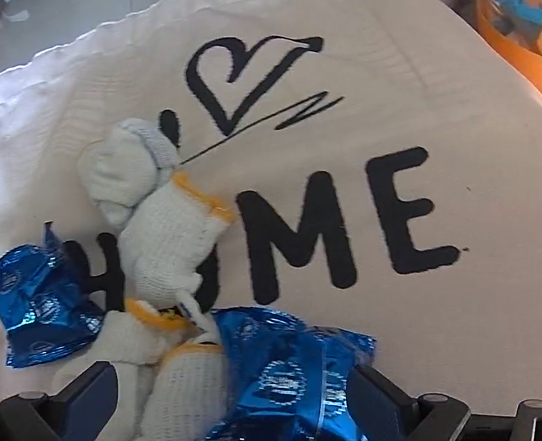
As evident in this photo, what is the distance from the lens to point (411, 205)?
0.937 ft

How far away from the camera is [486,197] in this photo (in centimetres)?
27.4

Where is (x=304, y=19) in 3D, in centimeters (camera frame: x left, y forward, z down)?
(-3.1, 37.5, -17.2)

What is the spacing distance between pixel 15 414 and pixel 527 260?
0.873ft

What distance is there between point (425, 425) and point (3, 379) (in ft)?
1.049

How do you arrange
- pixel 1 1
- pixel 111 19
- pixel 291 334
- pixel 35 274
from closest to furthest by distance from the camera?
1. pixel 291 334
2. pixel 35 274
3. pixel 111 19
4. pixel 1 1

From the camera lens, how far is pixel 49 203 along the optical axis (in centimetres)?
32.6

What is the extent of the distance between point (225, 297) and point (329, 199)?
9.0cm

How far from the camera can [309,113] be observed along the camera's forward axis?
1.025 feet

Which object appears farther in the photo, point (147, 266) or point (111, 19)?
point (111, 19)

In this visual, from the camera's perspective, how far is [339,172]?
294 millimetres

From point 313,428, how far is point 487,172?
196 mm

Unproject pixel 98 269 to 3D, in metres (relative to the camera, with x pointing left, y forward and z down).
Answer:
(0.124, 0.320, 0.034)

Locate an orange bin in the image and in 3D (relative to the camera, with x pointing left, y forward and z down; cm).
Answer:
(539, 58), at (-25.5, 37.1, -15.7)

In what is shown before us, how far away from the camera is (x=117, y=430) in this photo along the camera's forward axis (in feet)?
0.683

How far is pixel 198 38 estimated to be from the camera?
0.382m

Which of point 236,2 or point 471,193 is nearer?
point 471,193

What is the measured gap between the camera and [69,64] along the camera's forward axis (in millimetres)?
453
